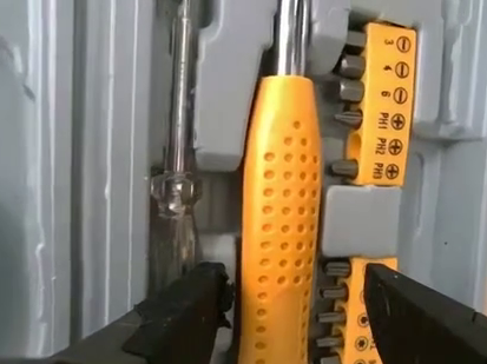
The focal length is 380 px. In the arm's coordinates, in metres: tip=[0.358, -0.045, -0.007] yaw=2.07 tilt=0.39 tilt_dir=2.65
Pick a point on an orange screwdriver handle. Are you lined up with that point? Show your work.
Orange screwdriver handle: pixel (280, 233)
Where the gripper would land: (294, 278)
Offset right in the image ≈ -0.007 m
Offset up in the image ≈ 0.015 m
Image right, in the arm's axes = (cos(yaw), sin(yaw)) = (cos(2.07), sin(2.07)) = (-0.479, 0.878)
Image up, in the arm's axes = (-sin(yaw), cos(yaw)) = (-0.878, -0.479)
Move = offset right × image right + offset up × image up = -0.007 × (-0.479, 0.878) + 0.015 × (-0.878, -0.479) = (-0.010, -0.013) m
Goal = tip + move = (0.358, -0.045) + (-0.010, -0.013) = (0.348, -0.058) m
Distance to move = √((-0.010)² + (-0.013)²) = 0.016 m
Lined up (within 0.02 m)? 0.016 < 0.02, so yes
